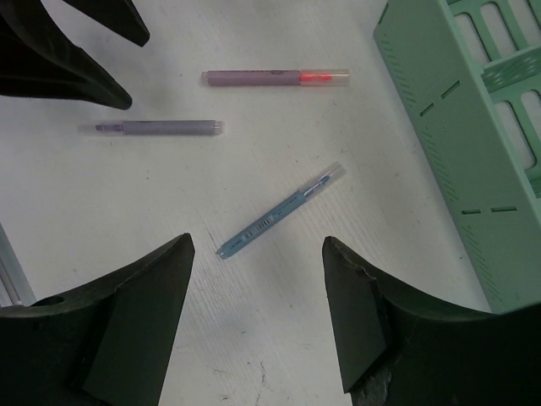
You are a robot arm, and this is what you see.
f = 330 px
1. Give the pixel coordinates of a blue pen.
(279, 211)
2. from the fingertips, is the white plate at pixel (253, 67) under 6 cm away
Not in this picture.
